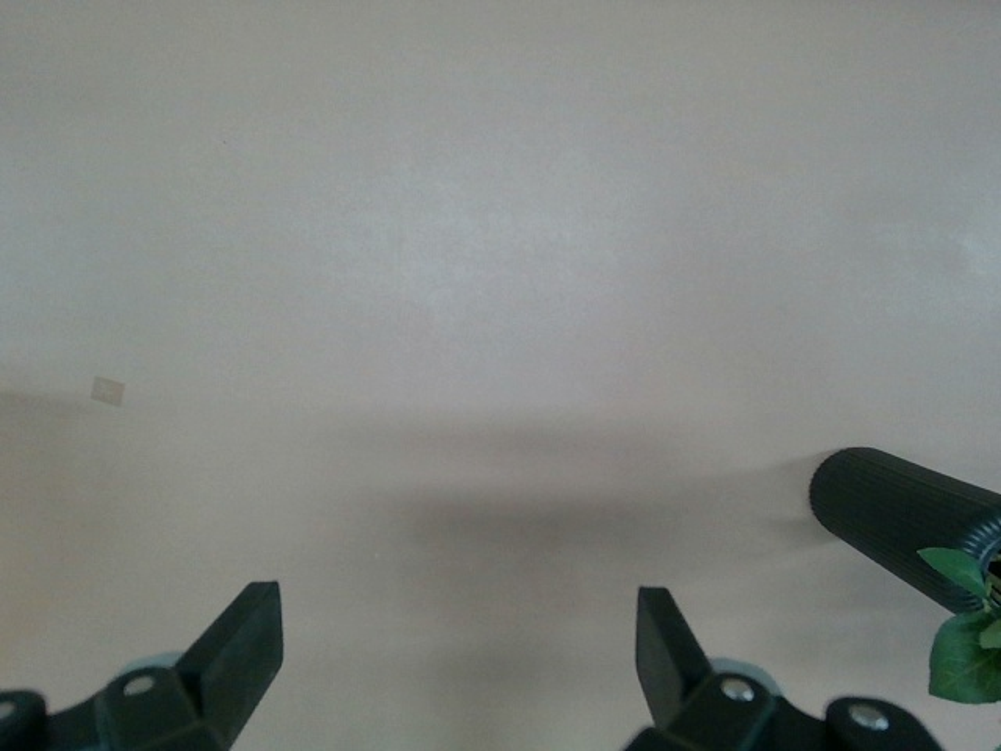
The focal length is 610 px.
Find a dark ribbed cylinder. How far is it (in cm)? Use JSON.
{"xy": [892, 507], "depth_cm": 48.5}
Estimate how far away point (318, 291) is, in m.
0.57
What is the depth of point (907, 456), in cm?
60.0
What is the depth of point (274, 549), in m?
0.59
